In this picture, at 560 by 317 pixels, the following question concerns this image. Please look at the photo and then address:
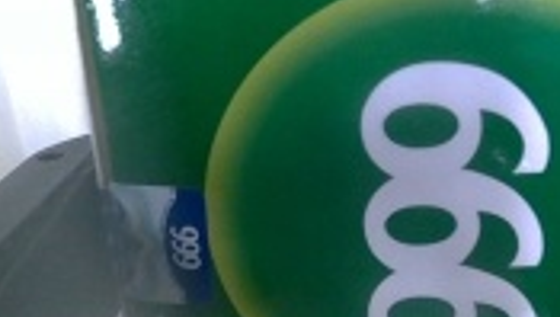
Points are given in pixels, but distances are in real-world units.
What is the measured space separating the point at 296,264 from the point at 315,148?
0.01 metres

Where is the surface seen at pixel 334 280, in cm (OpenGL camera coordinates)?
(0.6, -1.3, -7.6)

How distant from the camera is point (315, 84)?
68 mm

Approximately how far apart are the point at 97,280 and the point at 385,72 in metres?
0.04

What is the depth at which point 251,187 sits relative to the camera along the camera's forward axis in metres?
0.07

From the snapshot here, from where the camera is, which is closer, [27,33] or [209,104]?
[209,104]

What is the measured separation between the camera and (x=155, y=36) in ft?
0.23

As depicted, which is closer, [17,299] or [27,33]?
[17,299]

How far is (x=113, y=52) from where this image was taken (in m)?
0.07

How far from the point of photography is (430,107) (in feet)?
0.22

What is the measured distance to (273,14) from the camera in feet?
0.22

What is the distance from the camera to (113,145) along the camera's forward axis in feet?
0.24

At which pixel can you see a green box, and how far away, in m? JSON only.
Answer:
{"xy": [452, 158], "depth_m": 0.069}

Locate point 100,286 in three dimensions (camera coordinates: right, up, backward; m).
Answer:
(-0.021, -0.015, -0.089)

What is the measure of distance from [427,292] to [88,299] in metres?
0.04

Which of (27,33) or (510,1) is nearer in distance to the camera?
(510,1)

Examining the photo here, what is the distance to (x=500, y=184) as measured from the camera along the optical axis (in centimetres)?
6.9

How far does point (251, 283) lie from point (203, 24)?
0.03 meters
